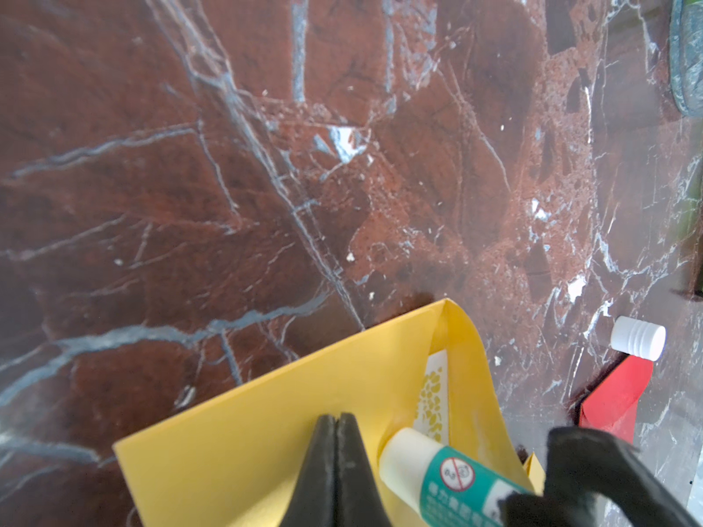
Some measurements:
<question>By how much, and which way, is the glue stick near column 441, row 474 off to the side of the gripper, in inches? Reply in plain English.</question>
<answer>Laterally, the glue stick near column 441, row 474 lies away from the gripper tips by 1.2 inches right.</answer>
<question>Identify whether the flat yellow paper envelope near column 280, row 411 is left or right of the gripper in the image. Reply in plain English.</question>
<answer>From the hand's current position, the flat yellow paper envelope near column 280, row 411 is to the left.</answer>
